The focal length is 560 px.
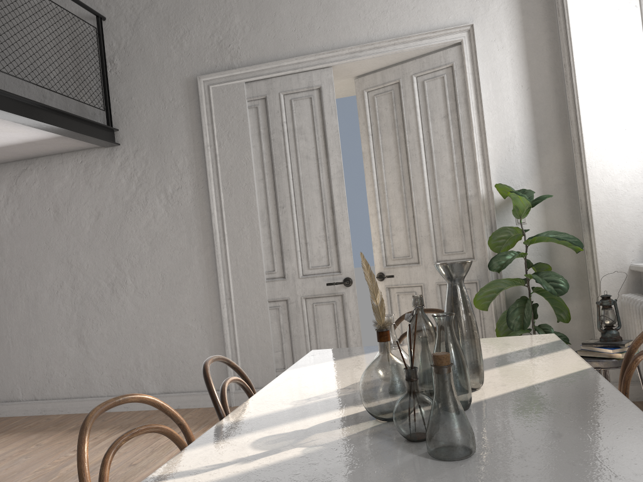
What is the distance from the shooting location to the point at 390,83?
4.86 meters

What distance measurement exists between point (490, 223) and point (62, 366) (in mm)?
4128

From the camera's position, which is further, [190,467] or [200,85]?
[200,85]

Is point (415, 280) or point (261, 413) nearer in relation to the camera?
point (261, 413)

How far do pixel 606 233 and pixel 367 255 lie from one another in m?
42.7

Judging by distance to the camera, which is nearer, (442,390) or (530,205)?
(442,390)

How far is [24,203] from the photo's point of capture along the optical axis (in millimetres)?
5397

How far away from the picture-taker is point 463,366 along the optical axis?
1458 mm

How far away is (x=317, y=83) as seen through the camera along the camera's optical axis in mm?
4750

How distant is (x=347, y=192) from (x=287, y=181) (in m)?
41.6

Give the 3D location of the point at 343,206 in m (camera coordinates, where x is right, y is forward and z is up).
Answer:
(0.18, 4.70, 0.33)

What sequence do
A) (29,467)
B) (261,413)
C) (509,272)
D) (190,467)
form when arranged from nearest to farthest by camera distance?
(190,467), (261,413), (29,467), (509,272)

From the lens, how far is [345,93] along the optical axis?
5.57 meters

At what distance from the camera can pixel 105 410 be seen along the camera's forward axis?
139cm

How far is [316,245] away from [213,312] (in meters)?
1.11

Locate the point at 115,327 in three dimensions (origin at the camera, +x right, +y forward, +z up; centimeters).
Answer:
(-191, 518, -76)

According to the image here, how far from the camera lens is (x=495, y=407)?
1.46 m

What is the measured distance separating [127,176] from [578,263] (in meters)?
3.94

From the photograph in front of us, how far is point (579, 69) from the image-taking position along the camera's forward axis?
3922mm

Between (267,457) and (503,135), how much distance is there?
12.3 feet

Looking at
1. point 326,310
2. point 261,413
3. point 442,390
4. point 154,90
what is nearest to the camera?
point 442,390

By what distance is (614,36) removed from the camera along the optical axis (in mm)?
3867

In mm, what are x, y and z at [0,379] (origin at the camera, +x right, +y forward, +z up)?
(-3148, 5469, -1313)
